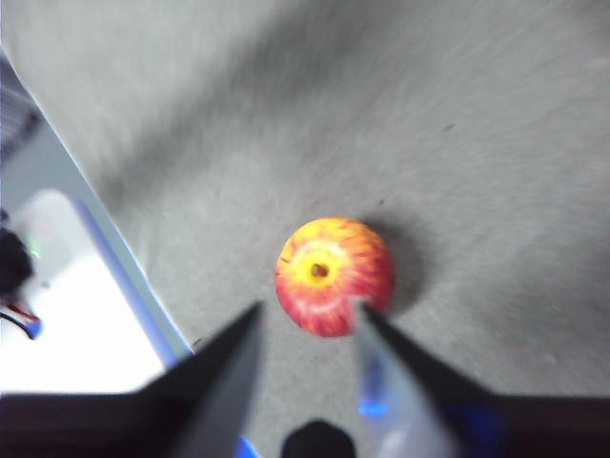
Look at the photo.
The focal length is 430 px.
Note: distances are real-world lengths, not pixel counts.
[request] How far is point (579,109) away from point (508,168)?
[reply] 6.0 cm
[request] What distance is there between point (190,174) and point (422,128)?
[reply] 19.3 cm
[request] how far away is point (508,168) from the camera in this shot
[reply] 29.3 cm
[request] Measure the straight-line distance from point (413,42) to point (529,288).
[reply] 19.9 cm
[request] Does the gap between the lens and point (422,128) exceed 14 cm?
[reply] yes
